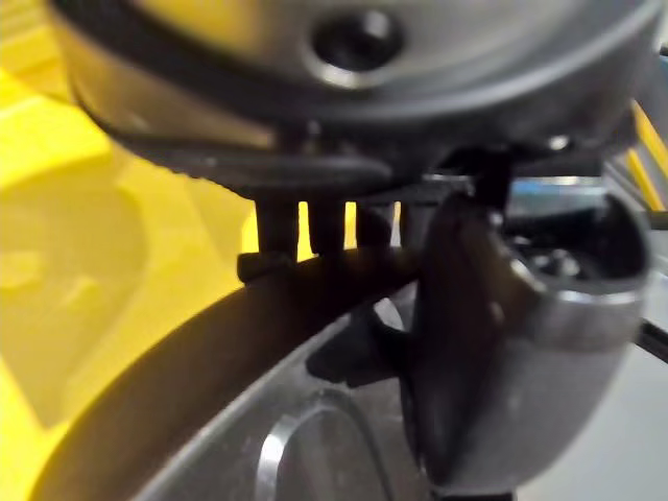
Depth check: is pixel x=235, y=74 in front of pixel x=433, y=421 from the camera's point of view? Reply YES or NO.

YES

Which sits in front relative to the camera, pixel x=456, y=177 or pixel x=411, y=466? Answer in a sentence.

Pixel x=456, y=177 is the nearer one.

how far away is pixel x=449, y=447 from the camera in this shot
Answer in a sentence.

I'd say 6.1 centimeters.

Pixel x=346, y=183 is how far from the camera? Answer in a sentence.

It's 5.7 centimeters away.

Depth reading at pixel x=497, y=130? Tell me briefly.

Looks like 4.3 centimeters.

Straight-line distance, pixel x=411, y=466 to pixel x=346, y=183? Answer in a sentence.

It's about 8.6 centimeters.

